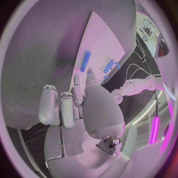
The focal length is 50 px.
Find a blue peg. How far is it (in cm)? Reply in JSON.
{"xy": [85, 61], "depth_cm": 11.1}
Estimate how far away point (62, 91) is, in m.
0.174
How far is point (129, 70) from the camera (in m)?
0.582
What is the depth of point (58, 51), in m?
0.071
